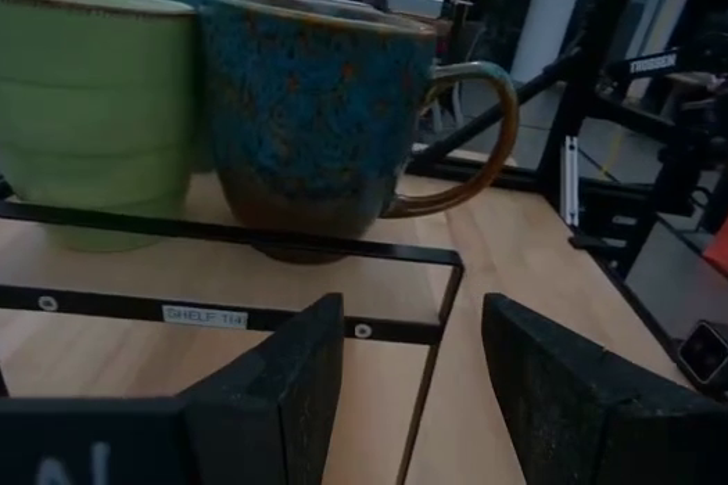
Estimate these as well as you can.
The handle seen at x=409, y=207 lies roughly 11.9 cm from the fingertips.
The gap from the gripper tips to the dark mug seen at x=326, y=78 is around 9.5 cm.
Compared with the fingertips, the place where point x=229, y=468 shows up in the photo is lower.
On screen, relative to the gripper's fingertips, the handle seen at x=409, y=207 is higher.
